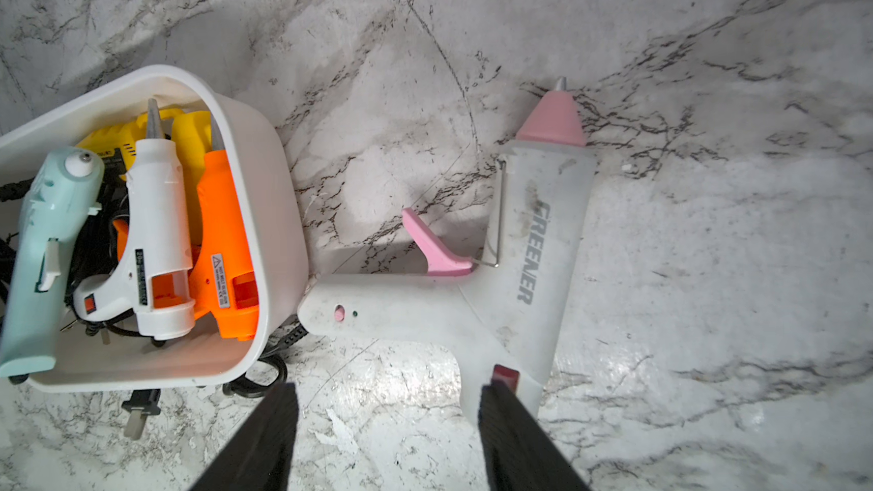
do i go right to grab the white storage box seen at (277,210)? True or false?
false

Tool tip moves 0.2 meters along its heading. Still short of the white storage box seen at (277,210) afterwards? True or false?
false

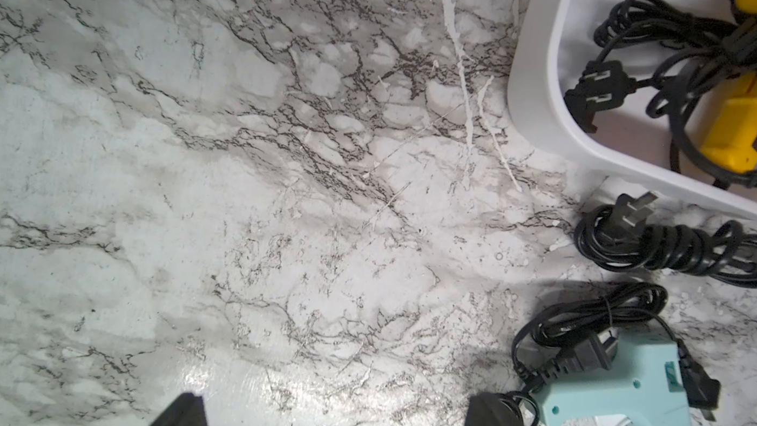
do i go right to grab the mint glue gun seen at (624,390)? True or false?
true

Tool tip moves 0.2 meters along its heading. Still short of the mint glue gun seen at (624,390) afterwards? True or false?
false

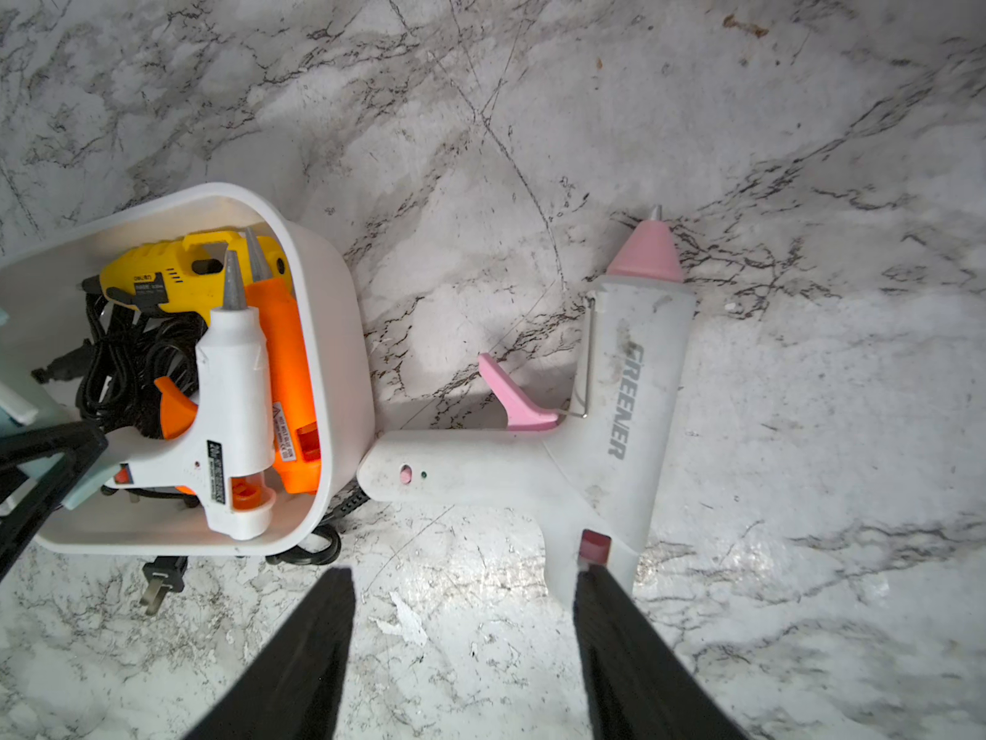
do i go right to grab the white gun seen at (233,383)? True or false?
false

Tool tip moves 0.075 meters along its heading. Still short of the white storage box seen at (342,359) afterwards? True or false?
true

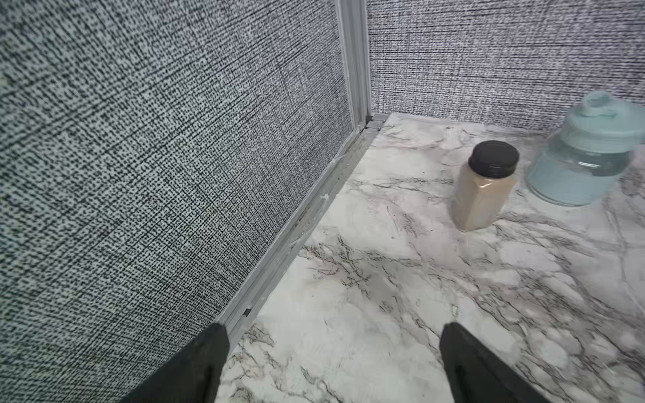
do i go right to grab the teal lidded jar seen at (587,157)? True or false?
true

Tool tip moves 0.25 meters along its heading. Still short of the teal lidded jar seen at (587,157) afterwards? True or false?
false

